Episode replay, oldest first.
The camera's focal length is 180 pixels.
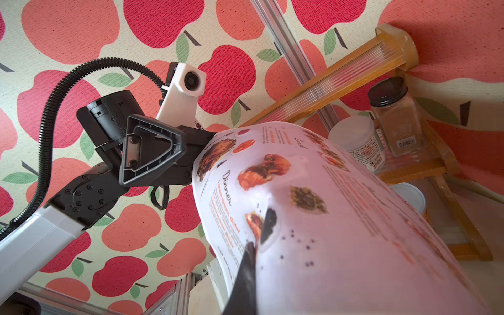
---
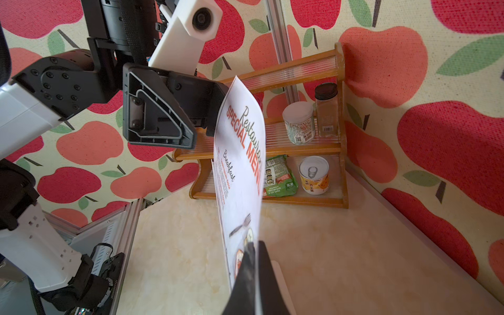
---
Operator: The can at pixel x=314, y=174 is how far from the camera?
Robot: ~0.443 m.
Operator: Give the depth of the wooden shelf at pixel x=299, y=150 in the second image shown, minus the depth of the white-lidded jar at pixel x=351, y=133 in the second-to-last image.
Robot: 0.127 m.
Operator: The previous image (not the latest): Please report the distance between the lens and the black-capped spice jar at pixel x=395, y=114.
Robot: ~0.240 m.
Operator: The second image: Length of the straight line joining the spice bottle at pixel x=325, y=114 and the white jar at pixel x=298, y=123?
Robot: ~0.058 m.
